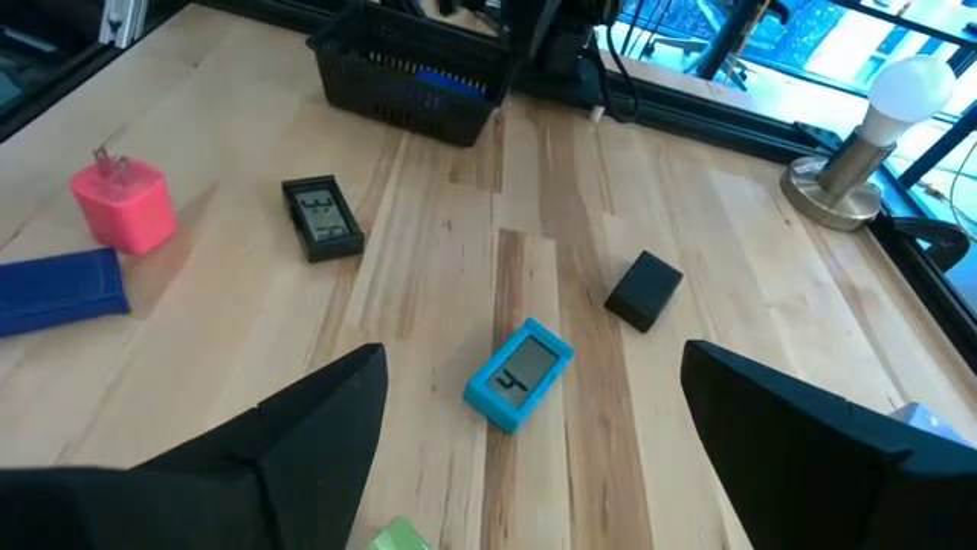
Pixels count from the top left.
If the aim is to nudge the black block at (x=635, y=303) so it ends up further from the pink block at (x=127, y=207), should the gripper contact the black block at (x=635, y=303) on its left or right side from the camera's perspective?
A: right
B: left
B
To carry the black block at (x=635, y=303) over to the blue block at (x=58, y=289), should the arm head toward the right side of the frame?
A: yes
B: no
B
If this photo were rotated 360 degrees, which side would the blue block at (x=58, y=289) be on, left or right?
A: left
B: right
A
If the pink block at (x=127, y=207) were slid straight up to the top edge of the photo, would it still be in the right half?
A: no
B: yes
A
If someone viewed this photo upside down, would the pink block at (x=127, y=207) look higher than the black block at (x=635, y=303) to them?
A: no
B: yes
A
